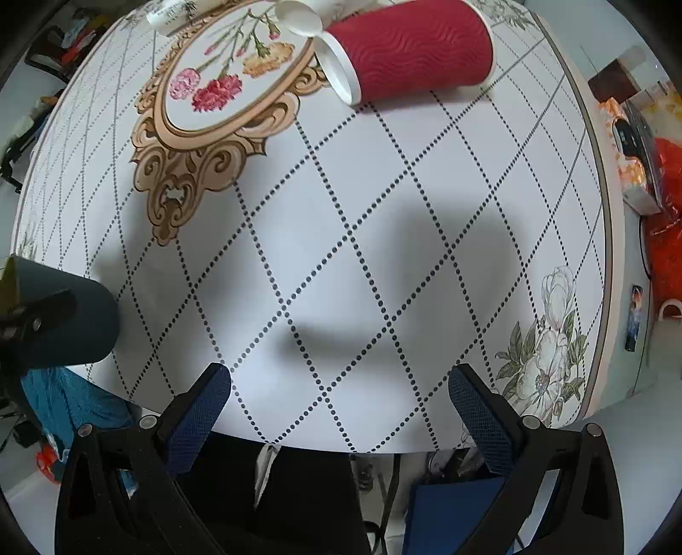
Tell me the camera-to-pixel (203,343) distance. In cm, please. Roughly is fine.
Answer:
16 centimeters
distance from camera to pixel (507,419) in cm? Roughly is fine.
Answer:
7 centimeters
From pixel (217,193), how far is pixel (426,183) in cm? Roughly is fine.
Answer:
15 centimeters
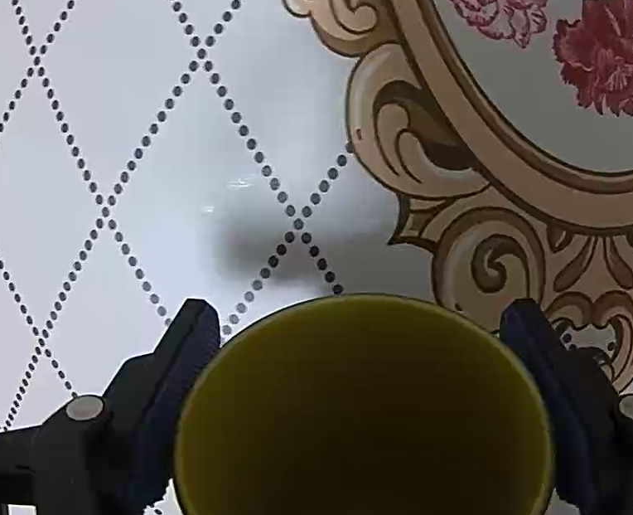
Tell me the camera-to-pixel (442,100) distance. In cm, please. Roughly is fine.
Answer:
15 centimeters
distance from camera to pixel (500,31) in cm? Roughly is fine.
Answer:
14 centimeters
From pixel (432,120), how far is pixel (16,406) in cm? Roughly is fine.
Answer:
20 centimeters
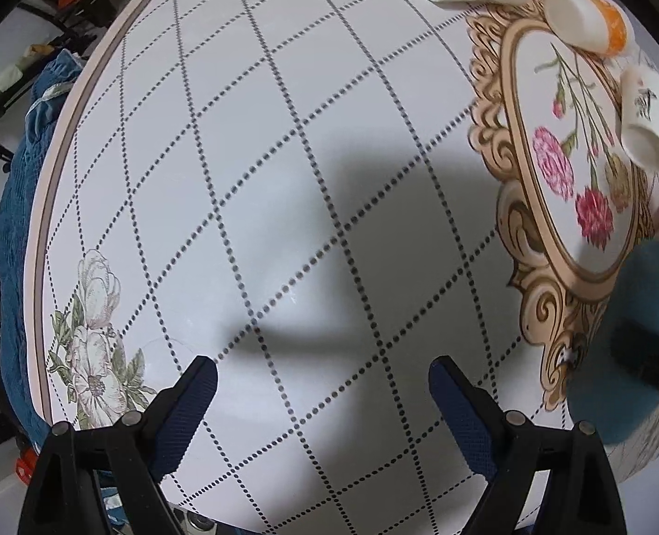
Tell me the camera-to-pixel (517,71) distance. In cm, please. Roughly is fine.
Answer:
13 centimeters
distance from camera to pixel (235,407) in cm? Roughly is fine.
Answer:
14 centimeters
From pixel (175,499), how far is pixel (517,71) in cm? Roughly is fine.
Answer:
41 centimeters
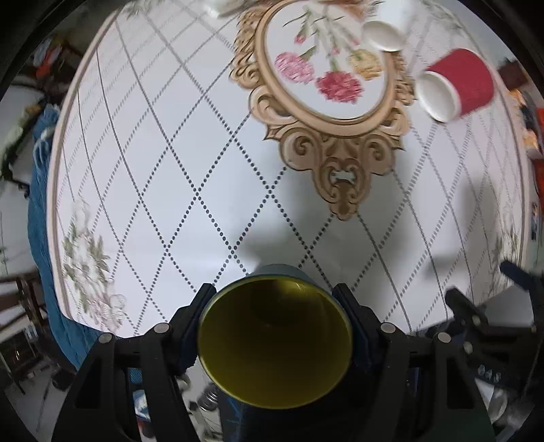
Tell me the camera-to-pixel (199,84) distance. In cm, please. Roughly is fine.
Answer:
17 centimeters
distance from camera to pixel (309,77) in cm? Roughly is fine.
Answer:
17 centimeters
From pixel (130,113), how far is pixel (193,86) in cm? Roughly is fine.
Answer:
9 centimeters
